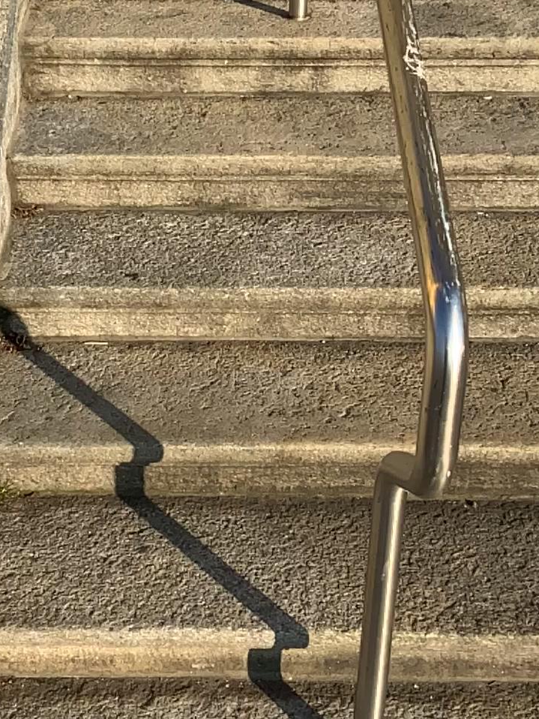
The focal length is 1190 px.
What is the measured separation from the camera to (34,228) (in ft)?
7.63

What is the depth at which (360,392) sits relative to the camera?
7.32ft

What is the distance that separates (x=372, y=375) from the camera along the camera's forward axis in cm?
225

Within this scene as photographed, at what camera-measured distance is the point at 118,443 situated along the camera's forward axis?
2083 millimetres

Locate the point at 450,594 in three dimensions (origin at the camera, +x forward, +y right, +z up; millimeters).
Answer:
(1954, 287, -374)

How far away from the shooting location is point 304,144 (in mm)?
2547

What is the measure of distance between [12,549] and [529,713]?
2.84ft

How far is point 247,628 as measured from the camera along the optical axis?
1922 millimetres

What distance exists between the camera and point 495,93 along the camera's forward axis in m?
2.62

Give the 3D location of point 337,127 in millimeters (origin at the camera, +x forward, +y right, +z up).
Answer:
(2605, 149, 506)

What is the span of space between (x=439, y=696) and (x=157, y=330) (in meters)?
0.80

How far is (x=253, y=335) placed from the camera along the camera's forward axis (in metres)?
2.26

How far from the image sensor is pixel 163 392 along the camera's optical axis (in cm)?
219

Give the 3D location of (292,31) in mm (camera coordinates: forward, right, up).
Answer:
(2762, 56, 762)
